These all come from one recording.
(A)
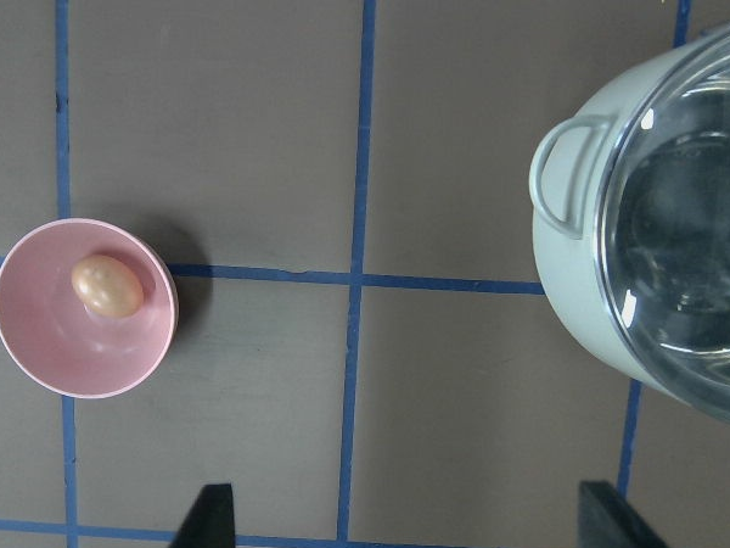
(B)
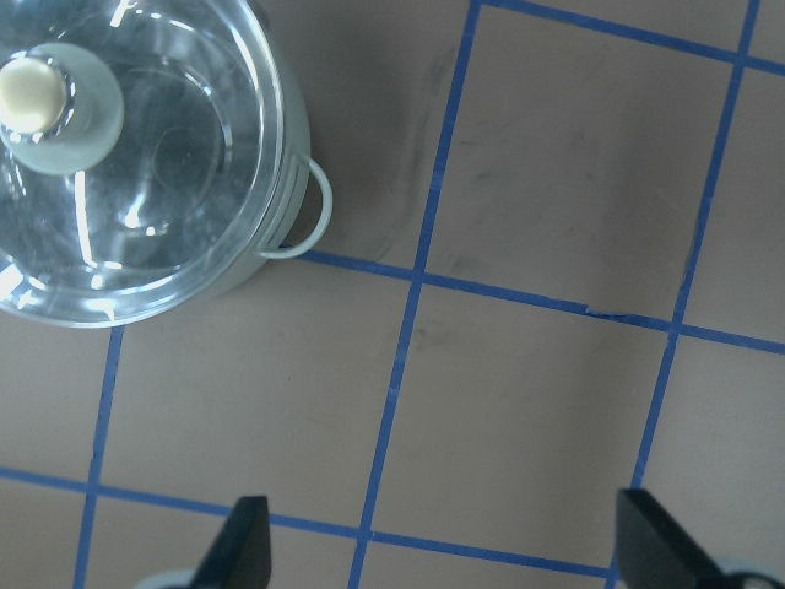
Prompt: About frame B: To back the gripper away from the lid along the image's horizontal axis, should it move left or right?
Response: right

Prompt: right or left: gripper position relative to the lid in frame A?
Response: left

